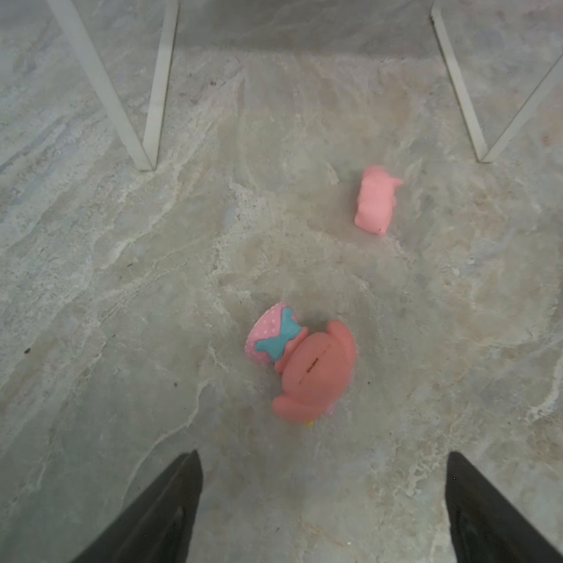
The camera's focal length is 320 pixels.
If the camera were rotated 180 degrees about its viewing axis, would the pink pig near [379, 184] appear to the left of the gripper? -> yes
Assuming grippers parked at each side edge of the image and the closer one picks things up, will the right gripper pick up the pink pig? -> yes
